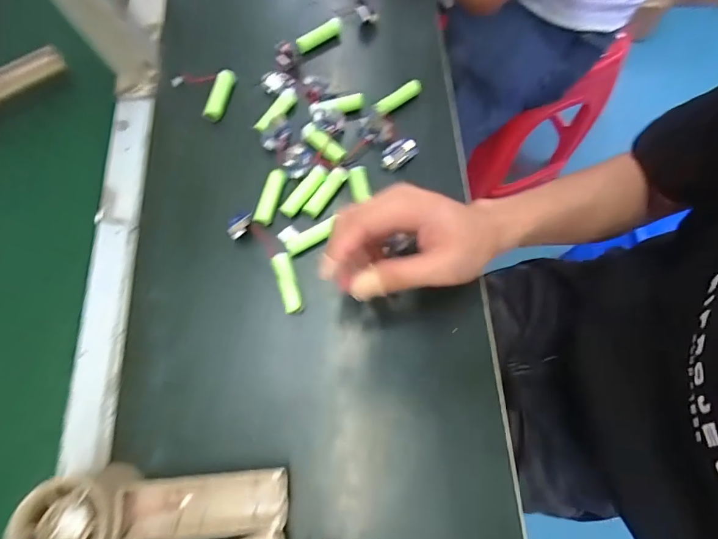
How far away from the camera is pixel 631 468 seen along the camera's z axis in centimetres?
37.1

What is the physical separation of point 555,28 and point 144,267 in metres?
0.690

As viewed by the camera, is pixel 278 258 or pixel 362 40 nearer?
pixel 278 258

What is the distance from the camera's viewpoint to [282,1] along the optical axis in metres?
0.453

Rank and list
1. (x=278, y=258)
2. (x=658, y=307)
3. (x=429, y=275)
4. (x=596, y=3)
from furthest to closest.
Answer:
(x=596, y=3)
(x=658, y=307)
(x=278, y=258)
(x=429, y=275)

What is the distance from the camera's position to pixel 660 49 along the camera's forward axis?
4.673 ft

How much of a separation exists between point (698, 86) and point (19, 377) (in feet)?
7.284

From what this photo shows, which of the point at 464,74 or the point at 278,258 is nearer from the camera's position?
the point at 278,258

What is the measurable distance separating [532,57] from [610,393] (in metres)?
0.531

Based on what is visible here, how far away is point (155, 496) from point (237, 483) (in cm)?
5.3

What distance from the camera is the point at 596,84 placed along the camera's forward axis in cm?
81.6

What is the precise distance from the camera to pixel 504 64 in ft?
2.036

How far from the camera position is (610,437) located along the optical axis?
391 millimetres

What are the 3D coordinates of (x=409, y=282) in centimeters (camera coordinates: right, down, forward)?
(3.3, 0.9, 24.7)

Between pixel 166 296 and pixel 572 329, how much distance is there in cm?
42.9

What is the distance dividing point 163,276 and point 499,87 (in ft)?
1.960

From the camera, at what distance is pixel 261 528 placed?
0.819 feet

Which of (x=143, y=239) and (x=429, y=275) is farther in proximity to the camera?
(x=143, y=239)

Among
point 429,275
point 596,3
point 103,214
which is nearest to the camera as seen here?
point 429,275

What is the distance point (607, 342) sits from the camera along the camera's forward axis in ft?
1.360

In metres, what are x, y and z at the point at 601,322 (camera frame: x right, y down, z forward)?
(0.266, 0.058, 0.419)

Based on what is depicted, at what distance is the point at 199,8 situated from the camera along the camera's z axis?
0.452 meters

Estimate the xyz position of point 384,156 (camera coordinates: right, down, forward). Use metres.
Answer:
(0.024, -0.107, 0.362)
